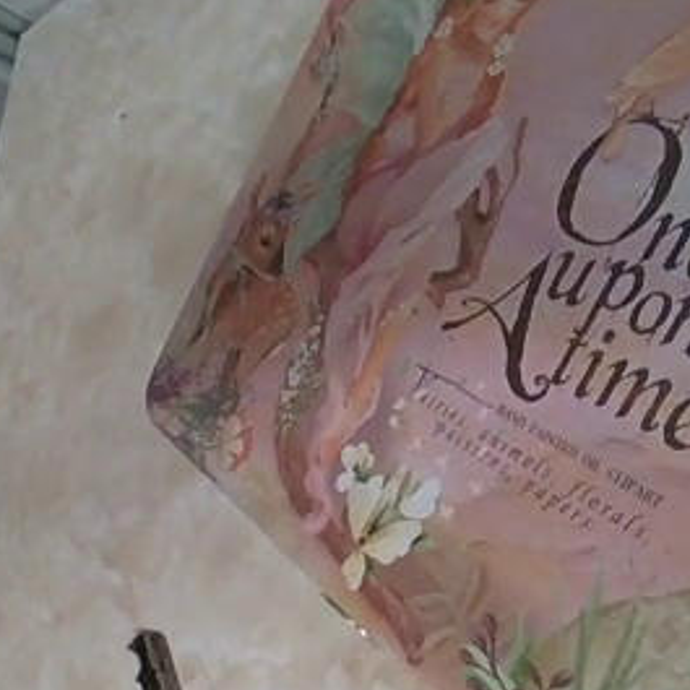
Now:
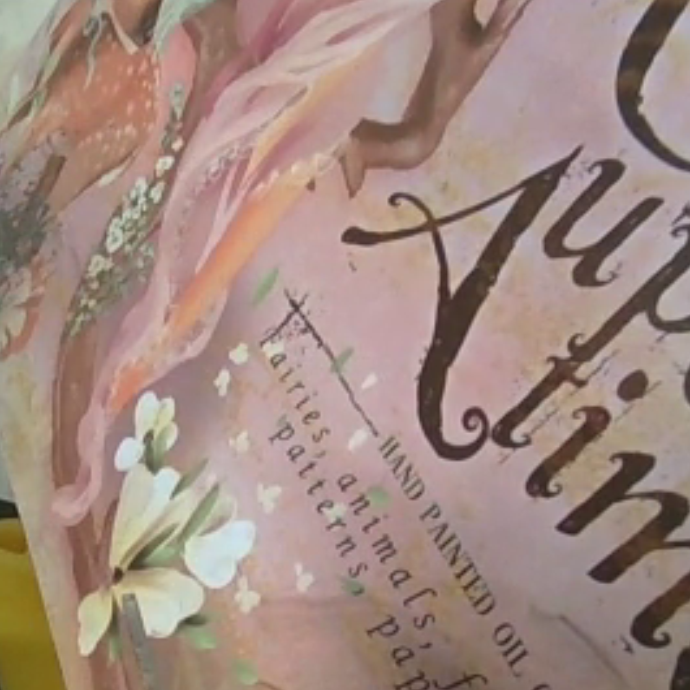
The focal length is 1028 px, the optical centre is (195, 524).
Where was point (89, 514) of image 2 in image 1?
[330, 521]
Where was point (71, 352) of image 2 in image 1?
[285, 446]
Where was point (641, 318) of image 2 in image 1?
[603, 309]
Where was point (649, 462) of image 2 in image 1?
[626, 362]
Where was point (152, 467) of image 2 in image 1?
[364, 480]
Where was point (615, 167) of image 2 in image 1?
[570, 254]
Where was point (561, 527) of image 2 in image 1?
[596, 404]
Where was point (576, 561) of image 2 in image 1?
[608, 414]
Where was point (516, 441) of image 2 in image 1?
[564, 380]
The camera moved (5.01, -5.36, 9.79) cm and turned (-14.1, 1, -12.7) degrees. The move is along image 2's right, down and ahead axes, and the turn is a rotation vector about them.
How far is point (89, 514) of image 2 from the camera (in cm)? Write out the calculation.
In image 1: (330, 521)
Lens distortion: small
Corrected for the turn = (330, 521) rotated by (14.1, -1, 12.7) degrees = (341, 294)
Shift in x = 341 - 89 = 252 px
Pixels from centre = 341 - 195 = 146 px
Depth = (focal length * move right - pixels from centre * move ahead) / shift = (1028 * 5.01 - 146 * 9.79) / 252 = (5150.28 - 1429.34) / 252 = 3720.94 / 252 = 14.8 cm
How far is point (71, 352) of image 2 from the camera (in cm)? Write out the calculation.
In image 1: (285, 446)
Lens distortion: small
Corrected for the turn = (285, 446) rotated by (14.1, -1, 12.7) degrees = (315, 205)
Shift in x = 315 - 71 = 244 px
Pixels from centre = 315 - 195 = 120 px
Depth = (focal length * move right - pixels from centre * move ahead) / shift = (1028 * 5.01 - 120 * 9.79) / 244 = (5150.28 - 1174.8) / 244 = 3975.48 / 244 = 16.3 cm
